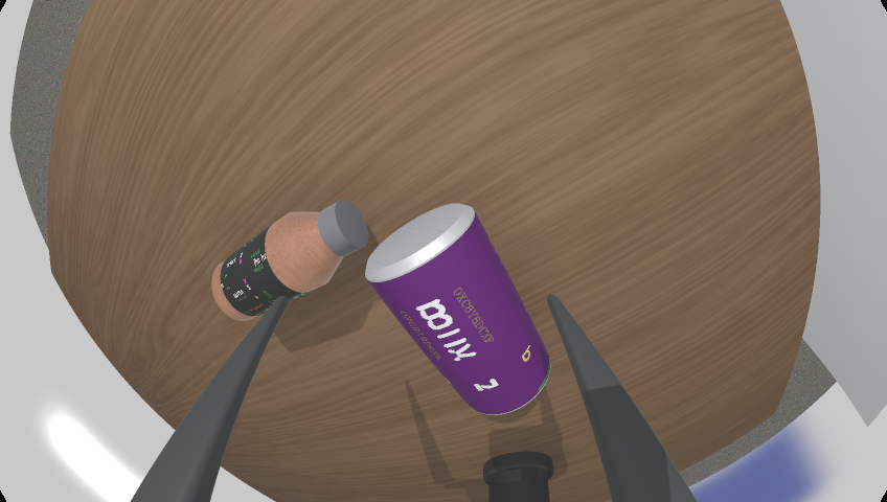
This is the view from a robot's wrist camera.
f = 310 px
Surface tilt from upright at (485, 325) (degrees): 60°
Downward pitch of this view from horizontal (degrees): 63°
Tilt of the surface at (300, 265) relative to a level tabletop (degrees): 27°
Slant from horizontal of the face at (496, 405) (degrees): 5°
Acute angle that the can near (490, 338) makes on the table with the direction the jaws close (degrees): 61°
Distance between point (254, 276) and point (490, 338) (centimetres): 14.1 cm
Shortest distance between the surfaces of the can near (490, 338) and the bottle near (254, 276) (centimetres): 0.6 cm
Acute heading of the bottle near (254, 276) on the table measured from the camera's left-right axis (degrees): 28°
